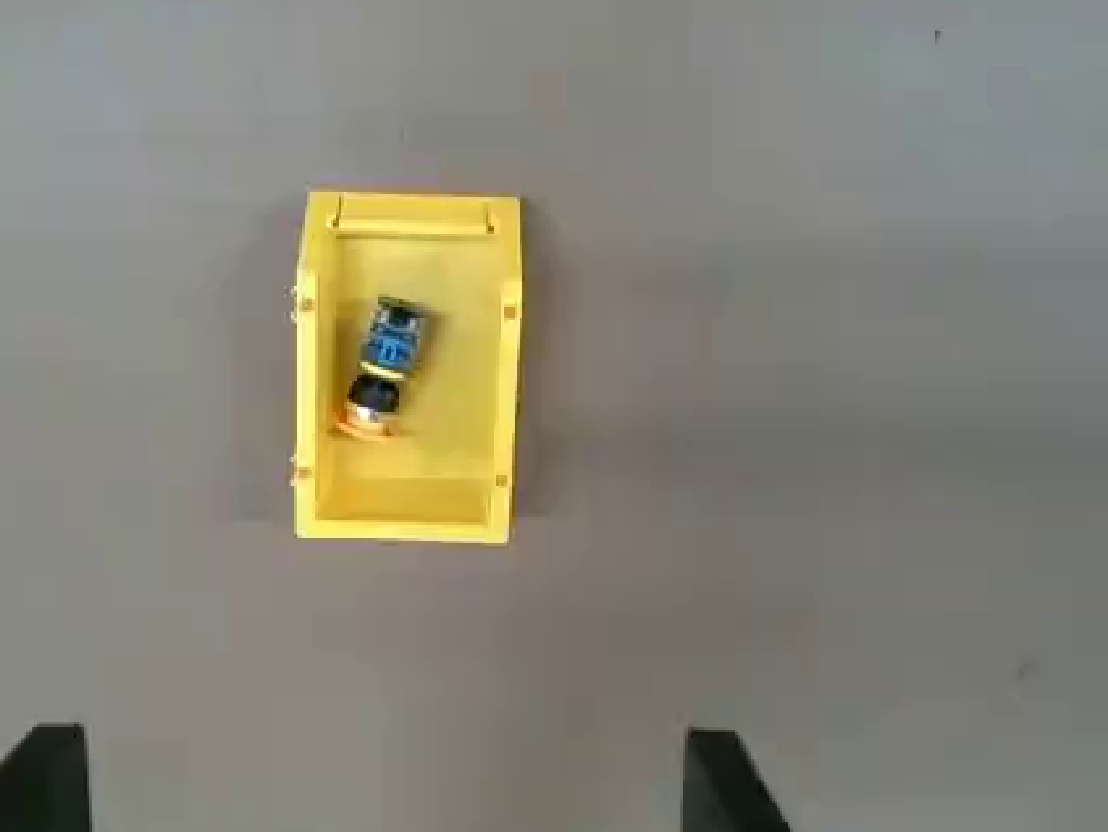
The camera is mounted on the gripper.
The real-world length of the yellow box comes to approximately seven inches.
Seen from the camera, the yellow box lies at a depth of twenty-four inches.
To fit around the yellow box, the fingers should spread five inches.
